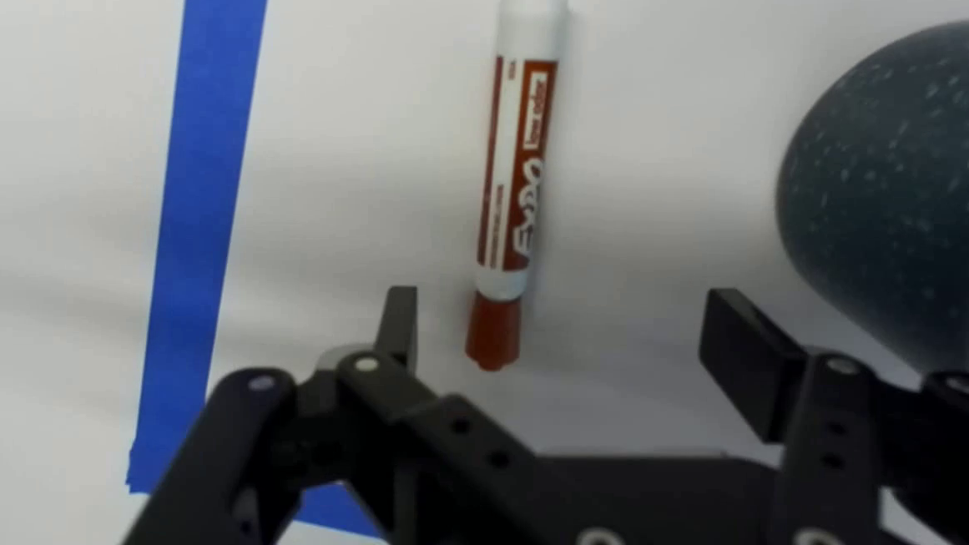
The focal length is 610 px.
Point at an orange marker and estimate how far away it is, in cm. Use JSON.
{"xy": [515, 170], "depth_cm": 17.9}
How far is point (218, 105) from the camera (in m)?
0.189
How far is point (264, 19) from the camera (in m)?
0.179
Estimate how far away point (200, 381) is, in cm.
22.5
